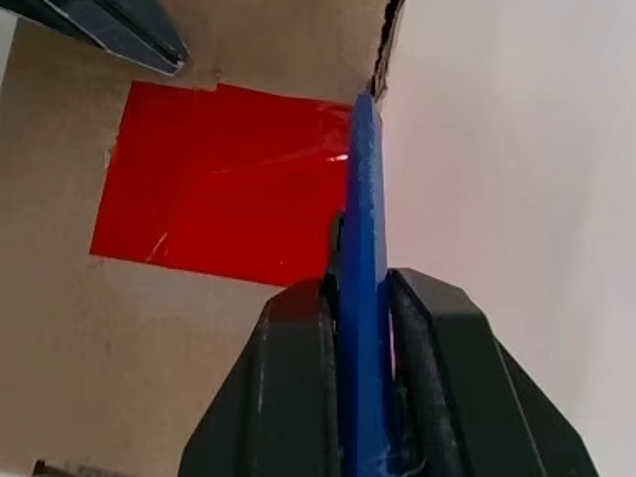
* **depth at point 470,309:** 0.076 m
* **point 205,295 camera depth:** 0.154 m
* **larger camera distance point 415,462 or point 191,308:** point 191,308
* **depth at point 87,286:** 0.154 m
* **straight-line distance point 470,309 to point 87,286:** 0.106 m
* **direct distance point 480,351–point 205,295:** 0.095 m
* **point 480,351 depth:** 0.070 m
